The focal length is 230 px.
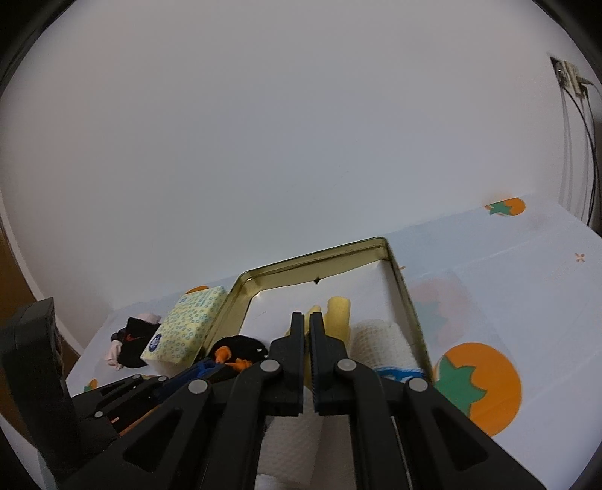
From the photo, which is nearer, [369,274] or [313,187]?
[369,274]

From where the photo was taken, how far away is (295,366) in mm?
81

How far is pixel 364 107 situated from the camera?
25.7cm

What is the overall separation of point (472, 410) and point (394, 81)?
37.1cm

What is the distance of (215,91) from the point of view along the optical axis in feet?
0.813

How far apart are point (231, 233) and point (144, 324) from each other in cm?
23.5

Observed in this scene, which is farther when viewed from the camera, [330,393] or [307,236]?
[307,236]

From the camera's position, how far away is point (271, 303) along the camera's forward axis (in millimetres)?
300

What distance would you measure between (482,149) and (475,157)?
2.1 centimetres

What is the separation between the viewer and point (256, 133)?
0.287 meters

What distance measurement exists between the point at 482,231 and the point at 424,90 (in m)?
0.220

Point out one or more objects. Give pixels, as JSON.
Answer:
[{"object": "white tablecloth", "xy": [508, 271]}]

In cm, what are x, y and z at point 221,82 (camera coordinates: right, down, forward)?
(-11.2, -24.4, 23.9)

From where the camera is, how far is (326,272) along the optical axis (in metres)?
0.301

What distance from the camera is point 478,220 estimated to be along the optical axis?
0.942 feet

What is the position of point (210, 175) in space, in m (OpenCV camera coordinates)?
(-0.144, -0.130, 0.328)

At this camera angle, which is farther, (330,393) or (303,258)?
(303,258)

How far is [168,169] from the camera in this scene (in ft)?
1.054
